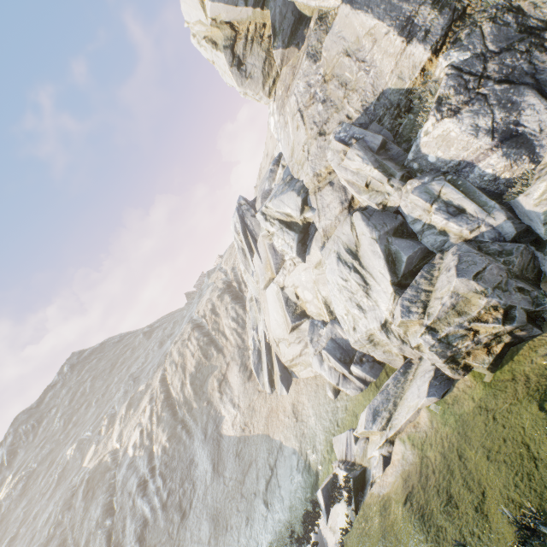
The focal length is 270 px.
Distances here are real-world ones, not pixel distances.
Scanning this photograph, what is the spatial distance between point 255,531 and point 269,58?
28451mm

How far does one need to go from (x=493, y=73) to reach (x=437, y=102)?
5.02ft

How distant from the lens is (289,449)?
54.4ft

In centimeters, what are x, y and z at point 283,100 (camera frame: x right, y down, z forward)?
(66, -1154, 1823)

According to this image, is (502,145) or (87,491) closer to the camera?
(502,145)

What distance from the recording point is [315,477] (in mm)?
13445

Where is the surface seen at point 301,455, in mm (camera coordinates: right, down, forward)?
(1562, 10215, 15383)

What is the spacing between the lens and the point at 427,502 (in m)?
6.91

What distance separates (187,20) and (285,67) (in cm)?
834

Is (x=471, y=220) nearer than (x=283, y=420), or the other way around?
(x=471, y=220)

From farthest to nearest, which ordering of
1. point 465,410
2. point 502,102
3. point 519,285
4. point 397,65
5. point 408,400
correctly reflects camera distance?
point 397,65 > point 408,400 > point 502,102 > point 465,410 > point 519,285

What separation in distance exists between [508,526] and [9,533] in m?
74.5

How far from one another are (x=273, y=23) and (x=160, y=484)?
37094mm

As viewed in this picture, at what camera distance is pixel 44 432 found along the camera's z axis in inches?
3009

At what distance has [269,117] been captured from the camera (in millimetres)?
20812

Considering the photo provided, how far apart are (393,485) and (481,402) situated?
12.9ft

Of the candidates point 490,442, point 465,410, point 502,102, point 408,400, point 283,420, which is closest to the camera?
point 490,442

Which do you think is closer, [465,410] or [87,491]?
[465,410]

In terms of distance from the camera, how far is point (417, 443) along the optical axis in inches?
335

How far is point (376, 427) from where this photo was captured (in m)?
10.5

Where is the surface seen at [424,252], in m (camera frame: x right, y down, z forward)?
(5.66, -0.79, 10.27)

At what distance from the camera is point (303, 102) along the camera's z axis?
1517 cm

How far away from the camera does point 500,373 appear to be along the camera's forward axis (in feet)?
23.7
